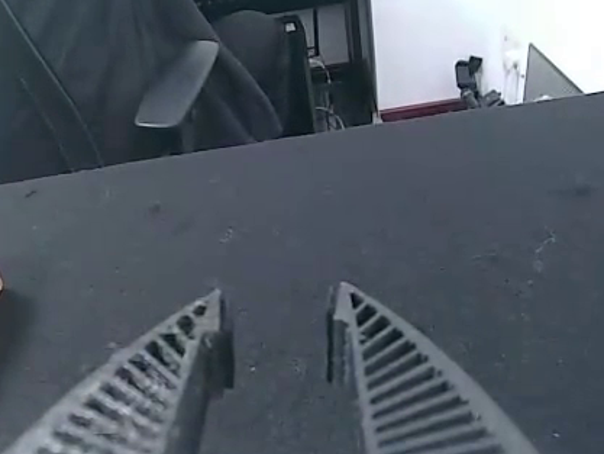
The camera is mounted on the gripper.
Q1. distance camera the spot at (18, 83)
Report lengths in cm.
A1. 61.5

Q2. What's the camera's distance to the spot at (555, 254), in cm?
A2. 32.2

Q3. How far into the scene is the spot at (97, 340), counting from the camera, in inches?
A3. 12.5

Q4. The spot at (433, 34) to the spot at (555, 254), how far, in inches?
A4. 45.9

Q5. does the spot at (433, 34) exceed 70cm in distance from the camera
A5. yes

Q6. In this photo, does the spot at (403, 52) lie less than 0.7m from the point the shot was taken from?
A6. no

